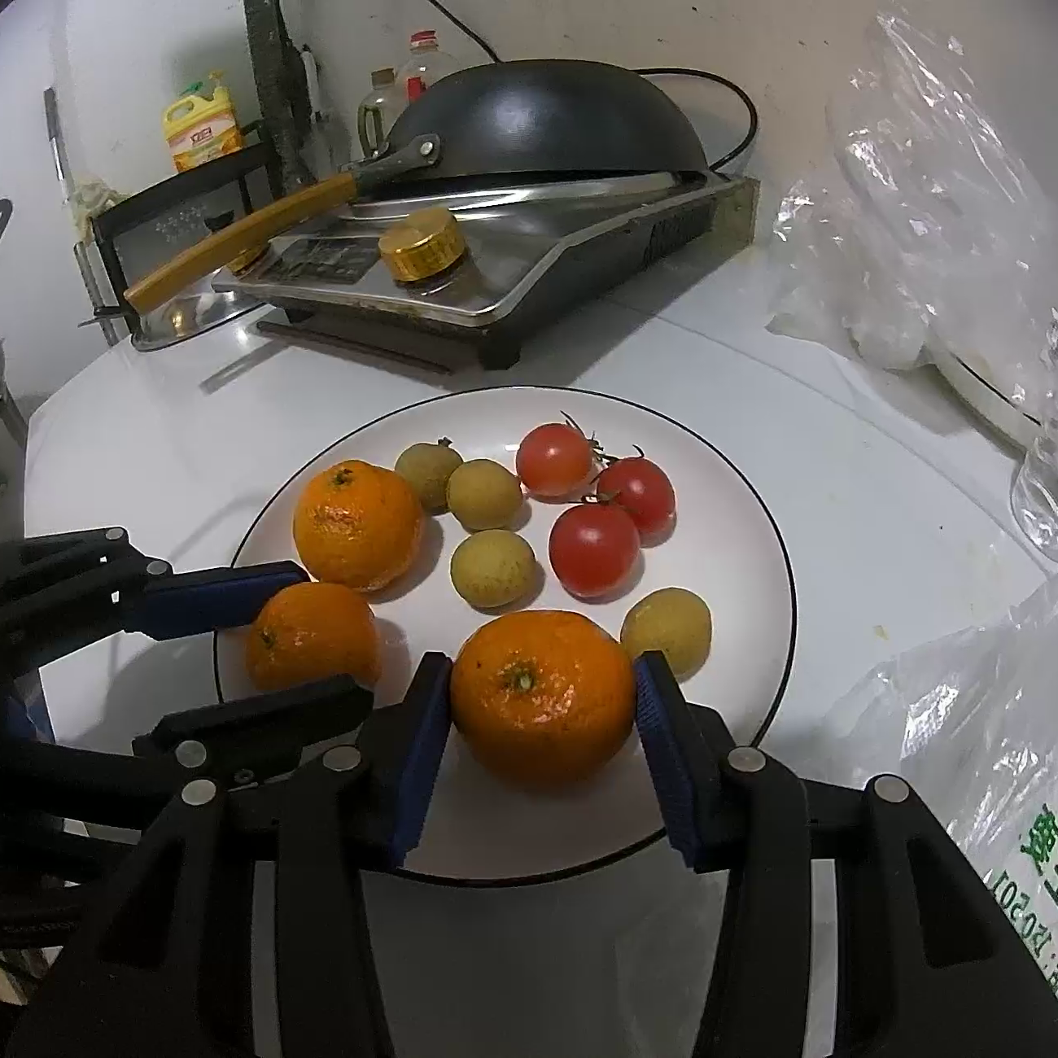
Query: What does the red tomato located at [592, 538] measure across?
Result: Edge to edge, the red tomato located at [592, 538] spans 27 millimetres.
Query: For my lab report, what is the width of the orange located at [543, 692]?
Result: The width of the orange located at [543, 692] is 40 millimetres.
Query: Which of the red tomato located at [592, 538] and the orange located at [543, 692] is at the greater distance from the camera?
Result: Of the red tomato located at [592, 538] and the orange located at [543, 692], the one with the larger depth is the red tomato.
